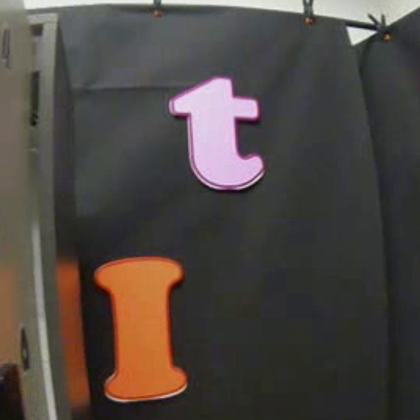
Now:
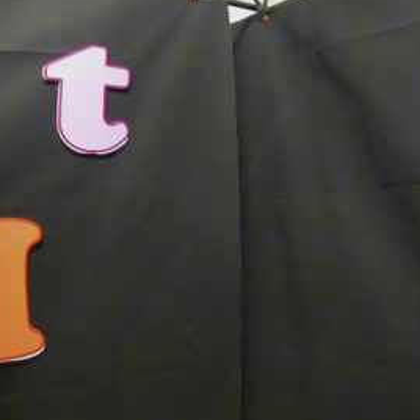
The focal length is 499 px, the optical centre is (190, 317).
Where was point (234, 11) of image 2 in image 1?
[353, 32]
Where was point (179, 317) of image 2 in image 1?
[325, 353]
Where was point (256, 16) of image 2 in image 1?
[377, 36]
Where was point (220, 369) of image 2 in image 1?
[367, 406]
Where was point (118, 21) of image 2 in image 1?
[238, 50]
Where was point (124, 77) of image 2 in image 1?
[253, 108]
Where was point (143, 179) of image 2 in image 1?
[281, 213]
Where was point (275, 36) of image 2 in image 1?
[400, 56]
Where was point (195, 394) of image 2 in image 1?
out of view
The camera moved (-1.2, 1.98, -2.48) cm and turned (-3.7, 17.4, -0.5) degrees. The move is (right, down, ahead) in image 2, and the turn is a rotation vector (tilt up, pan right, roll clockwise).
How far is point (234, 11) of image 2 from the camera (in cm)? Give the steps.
Match in image 1: (353, 32)
Lens distortion: too large to triangulate
Estimated depth ≈ 121.7 cm
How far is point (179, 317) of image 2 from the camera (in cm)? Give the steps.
Match in image 1: (325, 353)
Lens distortion: too large to triangulate
Estimated depth ≈ 114.6 cm
